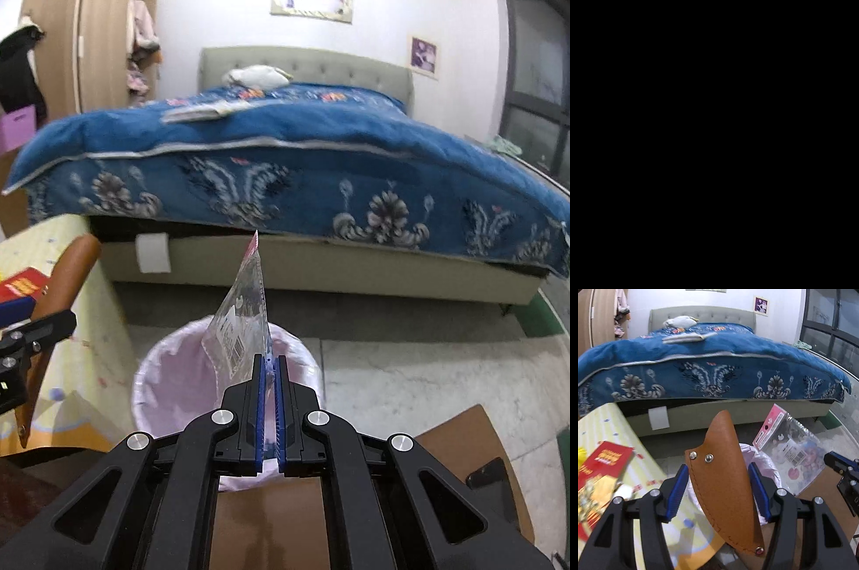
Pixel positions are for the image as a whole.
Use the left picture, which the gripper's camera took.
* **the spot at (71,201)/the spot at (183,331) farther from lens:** spot at (71,201)
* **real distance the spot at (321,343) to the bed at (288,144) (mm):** 529
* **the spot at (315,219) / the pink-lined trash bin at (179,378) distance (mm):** 395
